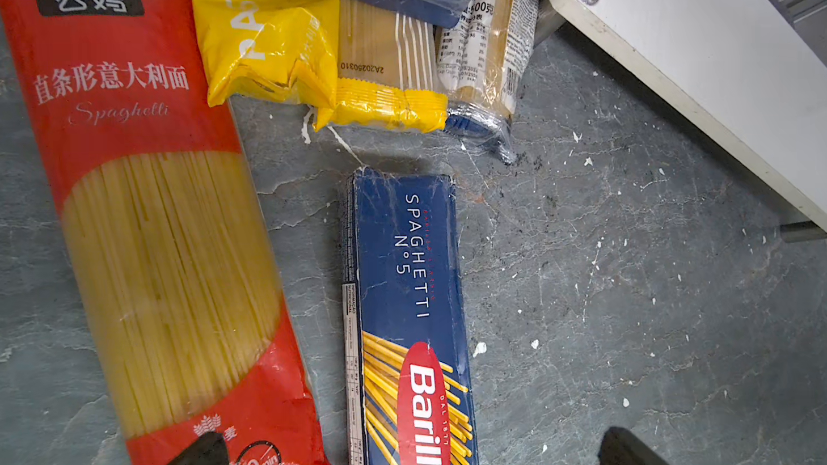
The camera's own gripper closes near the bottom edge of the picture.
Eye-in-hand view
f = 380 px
how far left-right is the red-ended spaghetti bag @ (141, 153) relative to the hand
Tell me briefly. Roughly 123 millimeters to the left.
side-to-side offset of the yellow bag @ (266, 18) from fingertips
Tell me briefly. I'd say 72 millimeters to the left.
Determine the vertical component, in the gripper camera image, of the yellow bag @ (266, 18)'s offset from the gripper's pointing line. Tell me briefly. Roughly 94 millimeters up.
How far must I push the gripper forward so the fingertips line up with the yellow bag @ (266, 18)? Tell me briefly. Around 157 millimeters forward.
Along the approach direction, how far is the red-ended spaghetti bag @ (141, 153) past the fingertips? Tell me briefly. The red-ended spaghetti bag @ (141, 153) is 112 millimeters ahead.
